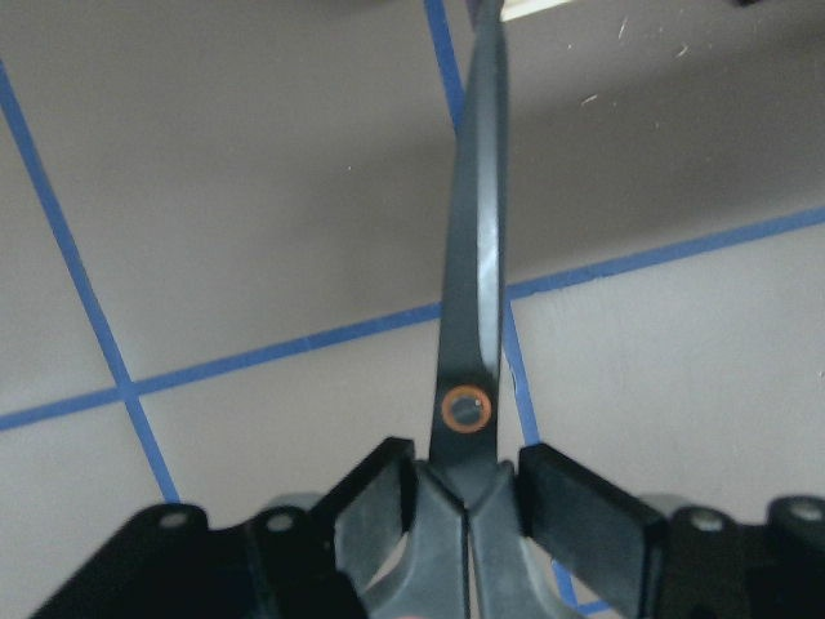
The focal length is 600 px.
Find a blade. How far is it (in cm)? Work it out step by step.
Position in the image: (462, 439)
Edge pixels: (446, 251), (502, 253)
Span in the image = sqrt((502 - 446)^2 + (253 - 251)^2) = 56 px
Actual span: about 1.3 cm
Distance = focal length * actual span / span in the image = 600 * 1.3 / 56 = 13.9 cm
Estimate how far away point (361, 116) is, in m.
0.333
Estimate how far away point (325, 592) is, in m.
0.084
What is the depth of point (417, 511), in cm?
13.6
